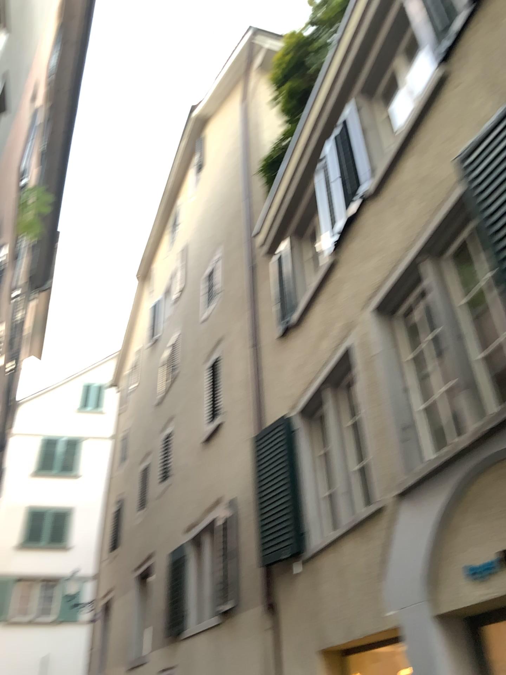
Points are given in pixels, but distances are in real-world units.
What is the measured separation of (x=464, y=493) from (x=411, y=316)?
160cm

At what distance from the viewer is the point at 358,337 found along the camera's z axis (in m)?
5.00

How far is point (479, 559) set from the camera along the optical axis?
3.37 metres

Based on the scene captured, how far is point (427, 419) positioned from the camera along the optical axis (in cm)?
437

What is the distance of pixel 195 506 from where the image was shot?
408 cm

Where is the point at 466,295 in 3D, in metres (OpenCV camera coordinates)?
(1.53, -0.29, 4.07)

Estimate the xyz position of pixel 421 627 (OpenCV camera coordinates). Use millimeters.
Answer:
(1147, 1995, 3867)

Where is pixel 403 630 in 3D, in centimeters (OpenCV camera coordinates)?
(108, 213, 410)

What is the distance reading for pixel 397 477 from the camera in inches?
175

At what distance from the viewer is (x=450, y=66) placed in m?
4.43

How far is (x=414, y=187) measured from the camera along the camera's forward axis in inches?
185

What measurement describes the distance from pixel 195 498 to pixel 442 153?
3.20 metres

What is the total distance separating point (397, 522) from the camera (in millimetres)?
4254

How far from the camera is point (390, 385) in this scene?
4699 mm
